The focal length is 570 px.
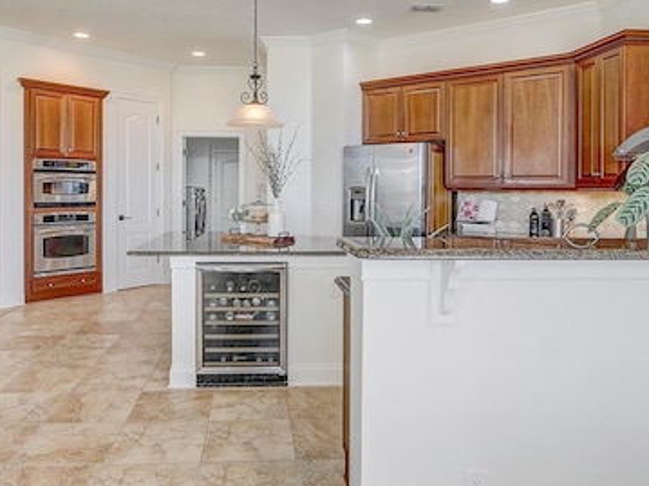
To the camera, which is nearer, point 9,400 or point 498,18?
point 9,400

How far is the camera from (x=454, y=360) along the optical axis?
6.40 ft

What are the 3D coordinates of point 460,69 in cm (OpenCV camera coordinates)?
(120, -157, 513)

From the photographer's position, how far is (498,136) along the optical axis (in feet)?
16.4

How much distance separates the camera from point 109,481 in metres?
2.62

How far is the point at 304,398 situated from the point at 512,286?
2.07 metres

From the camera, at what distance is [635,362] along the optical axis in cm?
204

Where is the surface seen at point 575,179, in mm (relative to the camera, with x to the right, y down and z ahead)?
(1936, -505, 4575)

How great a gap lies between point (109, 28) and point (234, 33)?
1235 millimetres

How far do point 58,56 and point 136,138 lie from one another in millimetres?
1301

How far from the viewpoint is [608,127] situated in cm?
405

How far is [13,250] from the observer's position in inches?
228

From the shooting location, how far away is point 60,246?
20.1ft

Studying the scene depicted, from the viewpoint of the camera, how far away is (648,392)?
2.06 meters

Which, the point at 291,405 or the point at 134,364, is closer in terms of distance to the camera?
the point at 291,405

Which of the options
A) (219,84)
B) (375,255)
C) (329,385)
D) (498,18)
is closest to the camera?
(375,255)

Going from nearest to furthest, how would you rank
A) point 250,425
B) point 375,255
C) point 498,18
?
point 375,255, point 250,425, point 498,18

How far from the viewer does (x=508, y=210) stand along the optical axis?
5.36 meters

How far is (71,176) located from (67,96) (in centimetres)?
88

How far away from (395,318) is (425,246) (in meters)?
0.26

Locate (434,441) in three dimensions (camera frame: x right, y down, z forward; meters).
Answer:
(0.35, 0.64, 1.97)

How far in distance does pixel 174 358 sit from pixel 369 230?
7.58 feet
